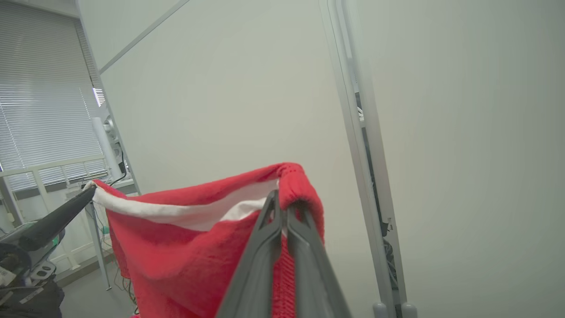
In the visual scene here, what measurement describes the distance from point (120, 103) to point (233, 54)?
65.9 centimetres

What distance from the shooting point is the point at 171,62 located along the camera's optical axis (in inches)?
30.83

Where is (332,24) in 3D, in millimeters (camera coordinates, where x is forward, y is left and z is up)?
(522, -121, 325)

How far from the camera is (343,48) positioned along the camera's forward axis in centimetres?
52.4

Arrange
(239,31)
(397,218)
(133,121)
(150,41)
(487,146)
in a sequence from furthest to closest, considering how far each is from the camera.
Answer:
(133,121), (150,41), (239,31), (397,218), (487,146)

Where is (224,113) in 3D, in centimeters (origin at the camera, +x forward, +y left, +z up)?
(72.2, 18.8, 15.3)

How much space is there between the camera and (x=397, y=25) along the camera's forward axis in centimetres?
46.3

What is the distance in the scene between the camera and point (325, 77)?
21.83 inches

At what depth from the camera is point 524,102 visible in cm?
39.1

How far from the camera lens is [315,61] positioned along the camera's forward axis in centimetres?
55.6

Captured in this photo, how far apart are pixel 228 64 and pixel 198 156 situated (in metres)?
0.345

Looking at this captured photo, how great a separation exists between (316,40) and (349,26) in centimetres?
8.3

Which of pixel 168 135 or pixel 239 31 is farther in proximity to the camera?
pixel 168 135

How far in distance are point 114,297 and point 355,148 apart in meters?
1.675

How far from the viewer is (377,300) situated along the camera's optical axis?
24.08 inches

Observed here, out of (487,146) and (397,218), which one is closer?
(487,146)

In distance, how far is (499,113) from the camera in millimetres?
414
